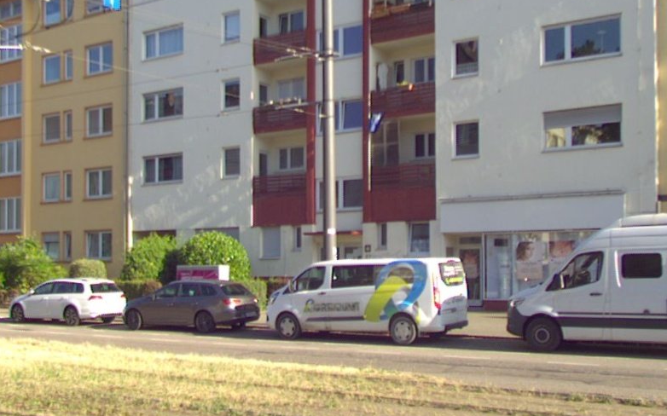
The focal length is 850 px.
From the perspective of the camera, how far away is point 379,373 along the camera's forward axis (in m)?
10.2

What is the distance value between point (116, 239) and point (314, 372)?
3006 cm

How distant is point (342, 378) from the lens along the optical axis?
9.60m

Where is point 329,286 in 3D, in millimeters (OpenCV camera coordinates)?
(-124, 1886, 21053)

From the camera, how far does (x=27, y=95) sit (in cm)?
4193

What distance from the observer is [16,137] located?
42572mm

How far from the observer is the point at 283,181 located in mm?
35205

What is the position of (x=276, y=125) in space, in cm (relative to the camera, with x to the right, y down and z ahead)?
(-230, -316, 3396)

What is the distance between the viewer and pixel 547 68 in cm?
2829

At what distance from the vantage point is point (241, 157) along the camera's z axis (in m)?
34.7

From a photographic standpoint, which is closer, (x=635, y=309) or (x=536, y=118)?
(x=635, y=309)

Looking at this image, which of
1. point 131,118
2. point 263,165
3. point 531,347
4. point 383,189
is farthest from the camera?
point 131,118

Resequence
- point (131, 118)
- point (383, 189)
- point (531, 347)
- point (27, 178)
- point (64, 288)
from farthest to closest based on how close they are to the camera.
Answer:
point (27, 178), point (131, 118), point (383, 189), point (64, 288), point (531, 347)

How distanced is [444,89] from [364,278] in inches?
454

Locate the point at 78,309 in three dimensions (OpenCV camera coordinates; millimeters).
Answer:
(-7972, 3071, 26005)

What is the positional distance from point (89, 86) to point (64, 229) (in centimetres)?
679

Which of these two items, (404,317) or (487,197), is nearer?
(404,317)

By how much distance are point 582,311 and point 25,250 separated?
90.4ft

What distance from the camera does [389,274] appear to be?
20.3m

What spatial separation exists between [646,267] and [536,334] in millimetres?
2617

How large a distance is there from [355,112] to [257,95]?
4167mm

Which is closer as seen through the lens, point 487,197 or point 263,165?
point 487,197

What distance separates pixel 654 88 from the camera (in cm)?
2659
